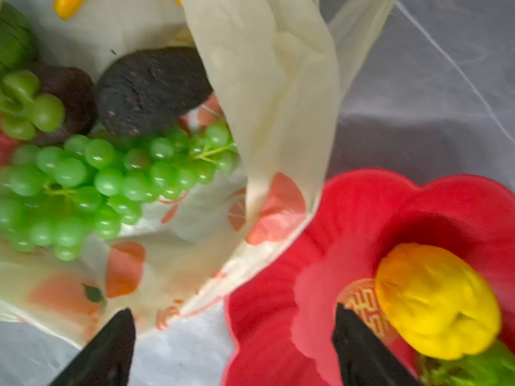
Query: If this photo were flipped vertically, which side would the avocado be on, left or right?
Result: left
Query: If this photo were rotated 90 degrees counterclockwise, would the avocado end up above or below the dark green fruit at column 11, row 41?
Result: above
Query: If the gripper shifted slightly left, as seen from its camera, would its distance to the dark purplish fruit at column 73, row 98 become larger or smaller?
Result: smaller
